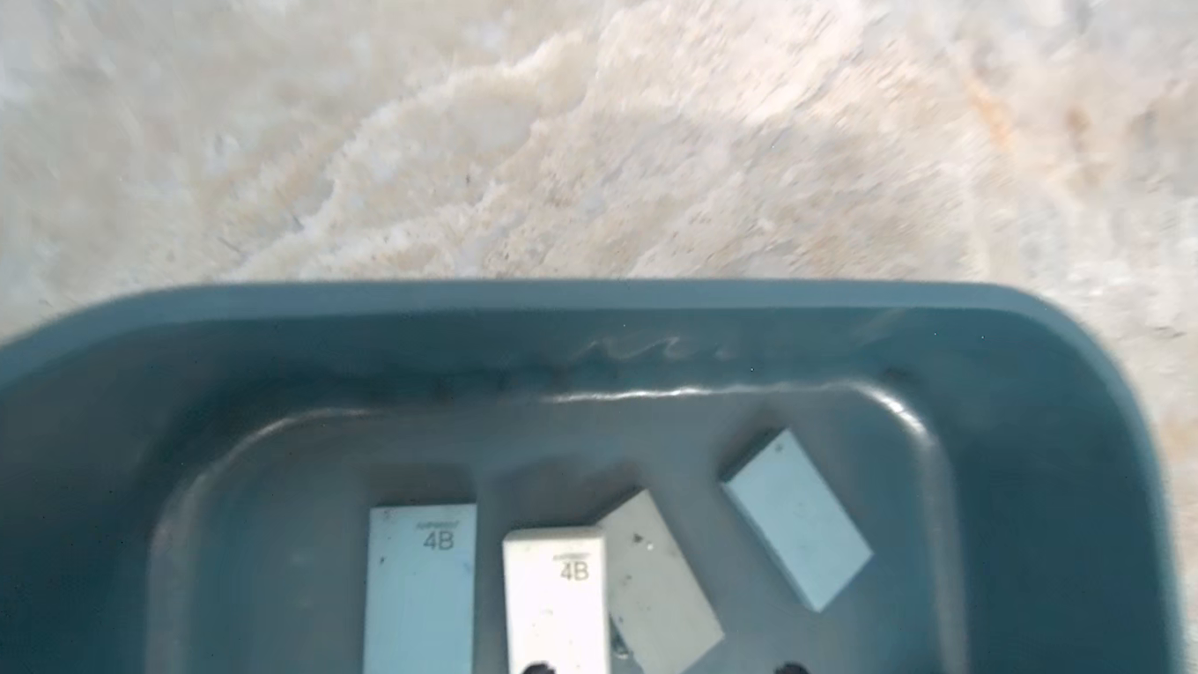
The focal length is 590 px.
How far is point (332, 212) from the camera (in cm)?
15.6
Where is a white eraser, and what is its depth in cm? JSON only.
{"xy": [558, 618], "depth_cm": 14.5}
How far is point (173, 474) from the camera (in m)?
0.13
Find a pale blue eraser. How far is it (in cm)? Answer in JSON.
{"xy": [421, 610], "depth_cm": 14.2}
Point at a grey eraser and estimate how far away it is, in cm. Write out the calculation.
Position in the image: (659, 592)
Opposite edges: (607, 515), (690, 665)
Size in pixels = √((690 - 607)² + (665 - 515)²) = 171 px
Actual size ≈ 4.4 cm
Depth = focal length × actual size / size in pixels = 590 × 4.4 / 171 = 15.2 cm
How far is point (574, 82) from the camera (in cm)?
17.8
